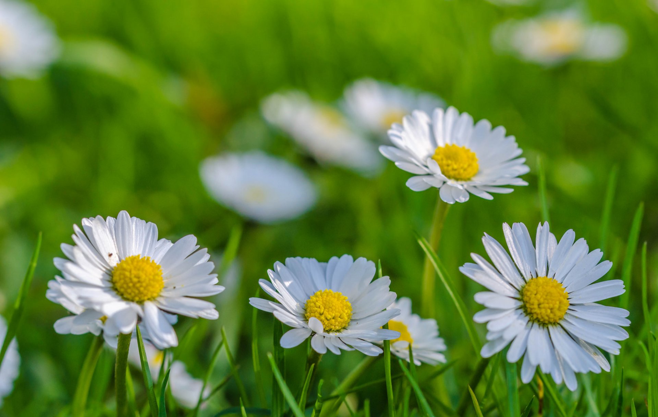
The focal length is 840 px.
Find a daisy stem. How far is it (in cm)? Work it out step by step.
Location: (428, 265)
Edges: (424, 316), (440, 198)
Span in the image = √((440 - 424)² + (316 - 198)²) = 119 px
True span ≈ 1.9 cm
Distance from the camera = focal length · true span / span in the image = 840 · 1.9 / 119 = 13.4 cm
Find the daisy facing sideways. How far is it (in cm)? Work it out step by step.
Location: (136, 277)
Edges: (62, 250), (214, 304)
Span in the image = √((214 - 62)² + (304 - 250)²) = 161 px
True span ≈ 2.0 cm
Distance from the camera = focal length · true span / span in the image = 840 · 2.0 / 161 = 10.4 cm
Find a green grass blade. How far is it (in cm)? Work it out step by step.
Location: (452, 292)
Edges: (416, 234), (478, 354)
Span in the image = √((478 - 416)² + (354 - 234)²) = 135 px
True span ≈ 1.9 cm
Distance from the camera = focal length · true span / span in the image = 840 · 1.9 / 135 = 11.8 cm
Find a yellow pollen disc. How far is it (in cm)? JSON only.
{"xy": [137, 279], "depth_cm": 10.4}
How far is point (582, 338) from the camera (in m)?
0.106
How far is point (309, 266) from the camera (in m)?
0.117
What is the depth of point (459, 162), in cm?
12.4
